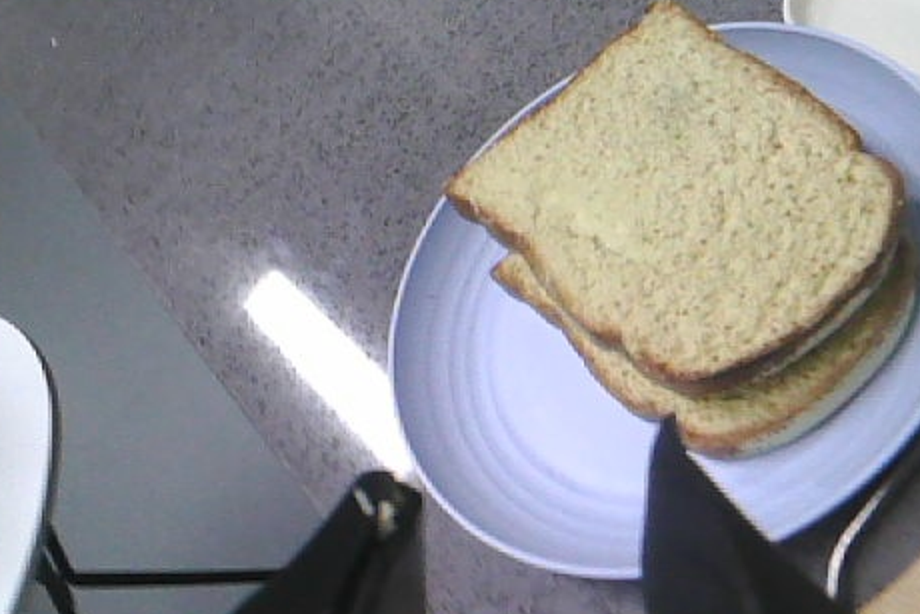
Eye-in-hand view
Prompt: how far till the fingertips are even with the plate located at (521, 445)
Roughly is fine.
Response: 23 cm.

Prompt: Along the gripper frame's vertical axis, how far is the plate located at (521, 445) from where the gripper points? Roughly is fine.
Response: 12 cm down.

